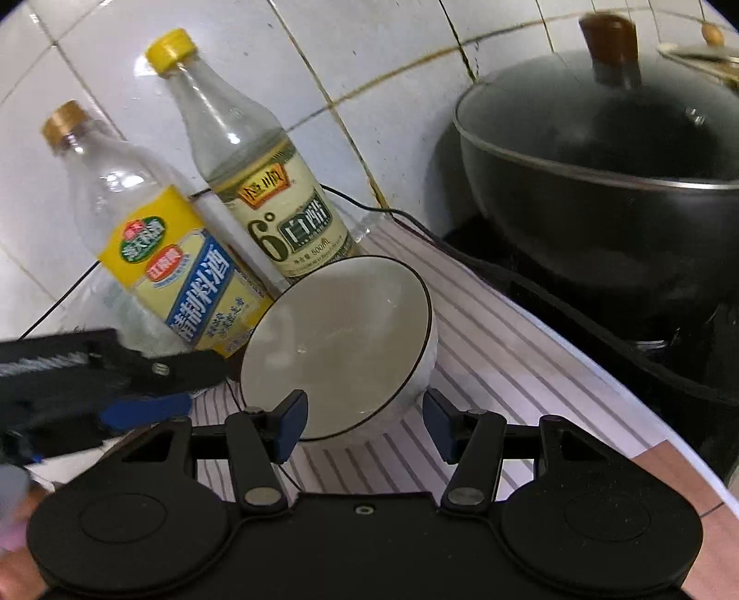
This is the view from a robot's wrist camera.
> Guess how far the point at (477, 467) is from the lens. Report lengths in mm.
66 millimetres
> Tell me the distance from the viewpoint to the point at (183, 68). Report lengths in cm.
15.1 centimetres
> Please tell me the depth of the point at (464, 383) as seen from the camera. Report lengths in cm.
19.4 centimetres
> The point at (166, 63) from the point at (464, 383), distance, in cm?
27.5 centimetres
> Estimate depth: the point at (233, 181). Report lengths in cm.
19.3 centimetres
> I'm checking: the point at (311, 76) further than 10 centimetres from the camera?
Yep
